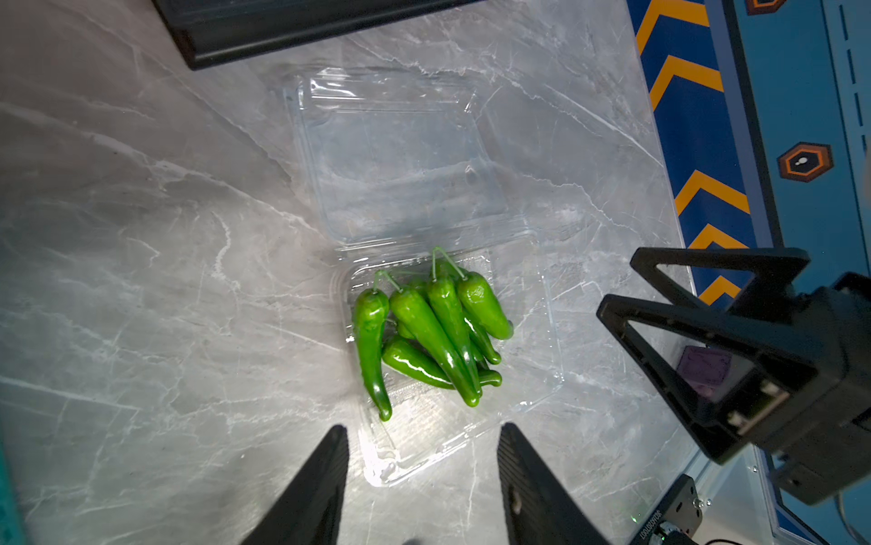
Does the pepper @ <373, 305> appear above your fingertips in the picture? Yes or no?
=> yes
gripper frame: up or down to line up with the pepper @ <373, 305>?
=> down
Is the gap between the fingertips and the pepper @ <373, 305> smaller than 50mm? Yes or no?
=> no
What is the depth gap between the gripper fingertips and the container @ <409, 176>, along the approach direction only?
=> 8.0in
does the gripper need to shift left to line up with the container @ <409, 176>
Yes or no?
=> yes
